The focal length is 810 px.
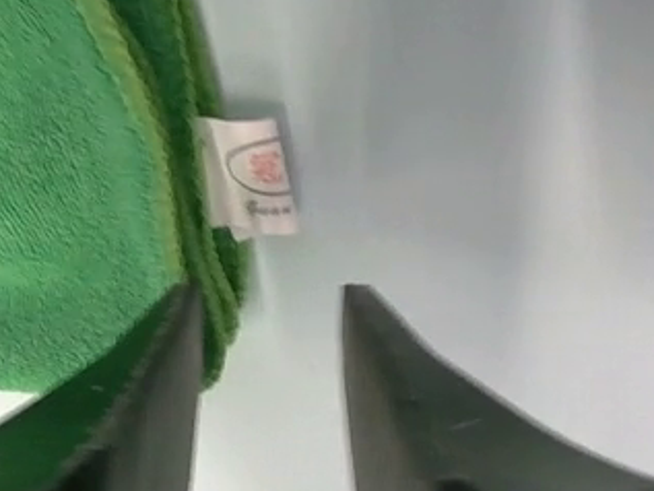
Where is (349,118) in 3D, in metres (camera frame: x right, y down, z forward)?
(0.005, -0.027, 0.173)

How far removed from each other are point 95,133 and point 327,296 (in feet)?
0.211

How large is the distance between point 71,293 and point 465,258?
9.2 cm

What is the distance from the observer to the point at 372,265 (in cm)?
18.3

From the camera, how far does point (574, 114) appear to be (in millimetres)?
161

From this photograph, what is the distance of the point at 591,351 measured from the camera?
17.6 centimetres

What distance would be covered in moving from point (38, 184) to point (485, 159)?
0.099 meters

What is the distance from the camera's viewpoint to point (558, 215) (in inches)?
6.62

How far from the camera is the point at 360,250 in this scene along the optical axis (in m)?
0.182

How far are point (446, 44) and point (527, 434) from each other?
0.332ft

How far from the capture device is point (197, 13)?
0.577 ft

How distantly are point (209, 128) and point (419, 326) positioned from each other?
0.066 meters

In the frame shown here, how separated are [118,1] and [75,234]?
5.3cm

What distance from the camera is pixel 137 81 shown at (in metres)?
0.164

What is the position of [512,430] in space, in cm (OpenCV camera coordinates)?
(1.9, 1.9, 8.2)

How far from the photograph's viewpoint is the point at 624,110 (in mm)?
158

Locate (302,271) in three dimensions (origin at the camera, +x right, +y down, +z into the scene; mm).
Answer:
(-6, 6, 187)

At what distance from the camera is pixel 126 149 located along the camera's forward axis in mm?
171
